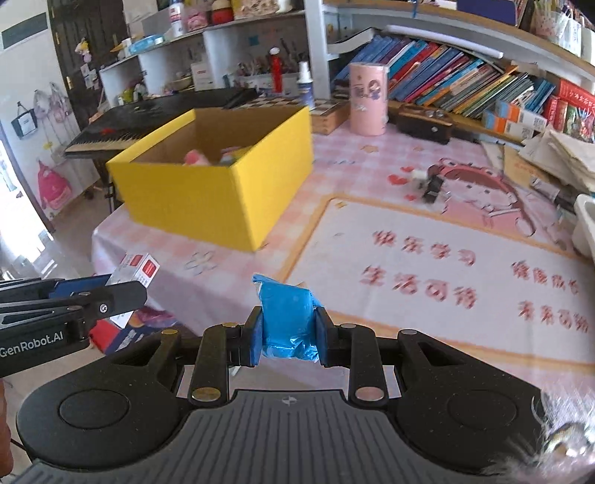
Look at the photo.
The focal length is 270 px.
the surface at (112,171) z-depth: 33.8 centimetres.
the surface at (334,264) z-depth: 30.8 centimetres.
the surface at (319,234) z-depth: 34.5 centimetres.
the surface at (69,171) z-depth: 184.9 centimetres.
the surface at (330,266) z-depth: 30.6 centimetres.
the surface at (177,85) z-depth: 97.1 centimetres.
